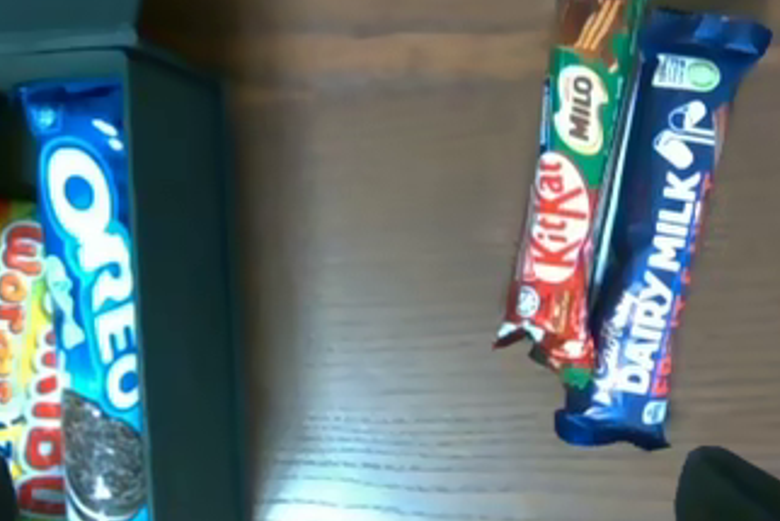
[request] To back away from the Dairy Milk bar at column 662, row 228, should the gripper move toward the right or left side of the image?
1: right
2: left
[reply] 2: left
[request] For someone standing in front of the camera and facing it, is the KitKat bar at column 580, row 156 to their left or right?
1: right
2: left
[reply] 2: left
